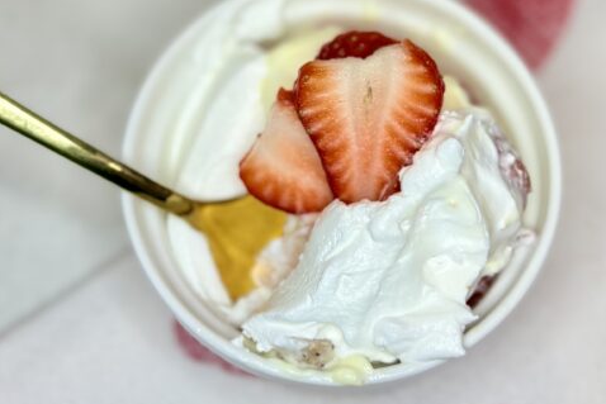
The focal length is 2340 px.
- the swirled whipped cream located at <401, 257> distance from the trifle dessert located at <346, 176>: 0.020 metres
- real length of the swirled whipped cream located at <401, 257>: 0.061 metres
